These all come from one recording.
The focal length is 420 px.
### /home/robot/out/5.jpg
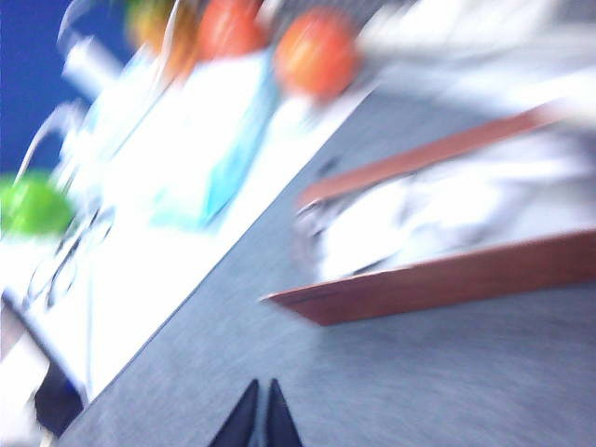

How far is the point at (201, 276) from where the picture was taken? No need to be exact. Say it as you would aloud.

three hundred seventy-seven millimetres

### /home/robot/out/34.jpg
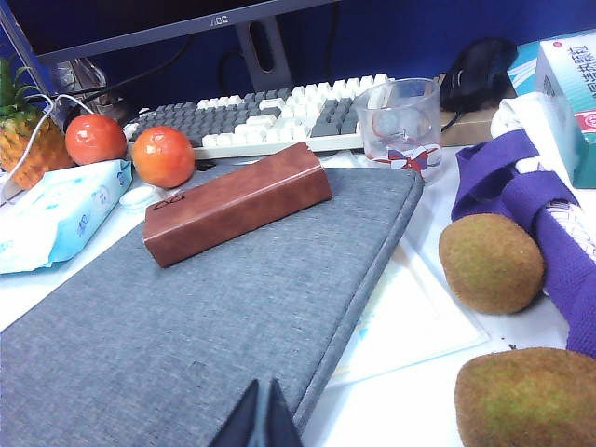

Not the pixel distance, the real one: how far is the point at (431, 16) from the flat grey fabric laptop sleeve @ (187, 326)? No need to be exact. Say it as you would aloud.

four hundred ninety-nine millimetres

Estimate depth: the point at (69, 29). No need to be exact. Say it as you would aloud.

five hundred eighty-five millimetres

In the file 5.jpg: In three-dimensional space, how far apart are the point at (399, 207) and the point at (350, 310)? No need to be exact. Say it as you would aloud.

seventy millimetres

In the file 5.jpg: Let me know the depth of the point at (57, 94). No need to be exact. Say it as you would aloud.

six hundred thirty-six millimetres

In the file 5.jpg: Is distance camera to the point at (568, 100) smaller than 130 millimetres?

no

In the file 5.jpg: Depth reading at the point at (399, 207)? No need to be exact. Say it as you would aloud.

two hundred fifty-eight millimetres

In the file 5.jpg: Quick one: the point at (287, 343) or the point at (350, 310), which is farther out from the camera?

the point at (287, 343)

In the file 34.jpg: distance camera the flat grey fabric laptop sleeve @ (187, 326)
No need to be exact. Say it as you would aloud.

two hundred ninety-one millimetres

